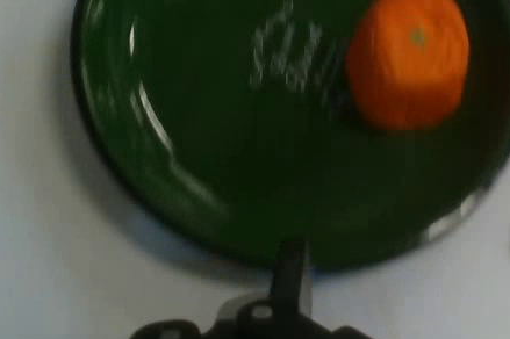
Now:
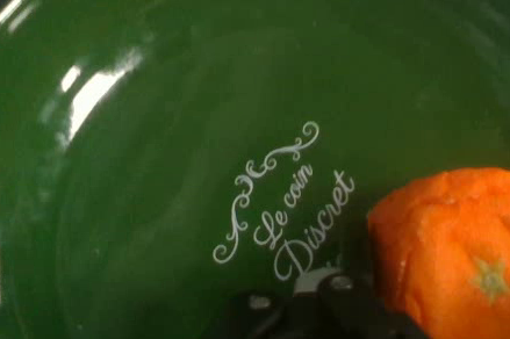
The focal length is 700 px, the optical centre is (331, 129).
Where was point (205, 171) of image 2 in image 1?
[232, 38]
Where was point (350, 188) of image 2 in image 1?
[319, 32]
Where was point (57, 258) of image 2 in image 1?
[163, 98]
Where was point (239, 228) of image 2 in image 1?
[261, 65]
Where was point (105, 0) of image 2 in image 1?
out of view
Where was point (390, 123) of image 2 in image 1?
out of view
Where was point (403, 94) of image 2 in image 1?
out of view
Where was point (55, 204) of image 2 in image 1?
[153, 70]
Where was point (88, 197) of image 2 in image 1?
[170, 64]
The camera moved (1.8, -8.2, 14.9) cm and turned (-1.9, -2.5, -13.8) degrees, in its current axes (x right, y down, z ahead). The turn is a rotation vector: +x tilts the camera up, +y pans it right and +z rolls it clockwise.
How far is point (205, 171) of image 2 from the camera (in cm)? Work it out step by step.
Same point in image 1: (232, 38)
Lens distortion: small
With the camera's turn undone = (232, 38) rotated by (1.9, 2.5, 13.8) degrees = (290, -2)
Shift in y = -2 - 171 = -173 px
Pixels from centre = -2 - 129 = -131 px
Depth = (focal length · move down - pixels from centre · move ahead) / shift = (700 · (-8.2) - (-131) · 14.9) / (-173) = (-5740 - (-1951.9)) / (-173) = -3788.1 / (-173) = 21.9 cm
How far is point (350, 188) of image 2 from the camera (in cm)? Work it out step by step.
Same point in image 1: (319, 32)
Lens distortion: small
With the camera's turn undone = (319, 32) rotated by (1.9, 2.5, 13.8) degrees = (376, 12)
Shift in y = 12 - 188 = -176 px
Pixels from centre = 12 - 129 = -117 px
Depth = (focal length · move down - pixels from centre · move ahead) / shift = (700 · (-8.2) - (-117) · 14.9) / (-176) = (-5740 - (-1743.3)) / (-176) = -3996.7 / (-176) = 22.7 cm
